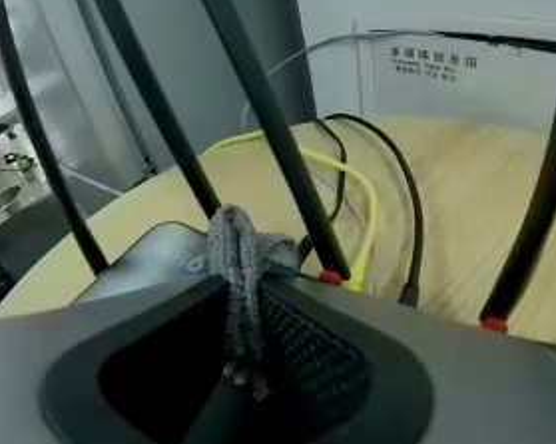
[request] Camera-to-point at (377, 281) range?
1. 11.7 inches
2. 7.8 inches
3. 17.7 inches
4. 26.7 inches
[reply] 2
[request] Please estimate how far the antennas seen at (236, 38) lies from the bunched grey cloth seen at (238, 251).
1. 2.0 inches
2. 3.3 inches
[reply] 2
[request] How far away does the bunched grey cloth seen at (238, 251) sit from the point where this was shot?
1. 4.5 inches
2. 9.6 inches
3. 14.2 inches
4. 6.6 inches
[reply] 1
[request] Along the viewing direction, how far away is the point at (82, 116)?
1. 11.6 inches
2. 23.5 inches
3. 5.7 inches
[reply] 1
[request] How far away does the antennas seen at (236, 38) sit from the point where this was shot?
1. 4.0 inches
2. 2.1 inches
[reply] 1
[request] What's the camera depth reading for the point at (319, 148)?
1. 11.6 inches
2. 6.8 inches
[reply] 1
